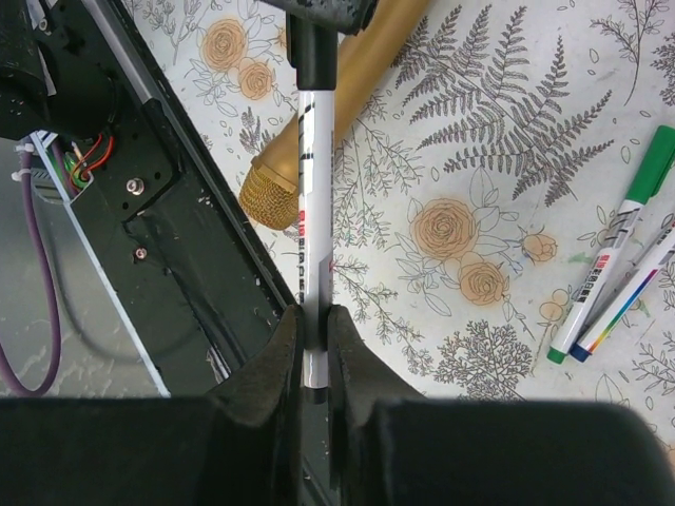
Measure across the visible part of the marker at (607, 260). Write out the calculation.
True size ≈ 14.0 cm
Edges: (556, 363), (673, 129)
Size in the image = √((673 − 556)² + (363 − 129)²) = 262 px
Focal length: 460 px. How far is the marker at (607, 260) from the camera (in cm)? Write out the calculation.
Distance = focal length × true size / size in the image = 460 × 14.0 / 262 = 24.6 cm
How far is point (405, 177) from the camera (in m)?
0.299
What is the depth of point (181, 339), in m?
0.363
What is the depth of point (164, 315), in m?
0.368
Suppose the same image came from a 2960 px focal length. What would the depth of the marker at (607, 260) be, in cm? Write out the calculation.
Distance = focal length × true size / size in the image = 2960 × 14.0 / 262 = 158.2 cm
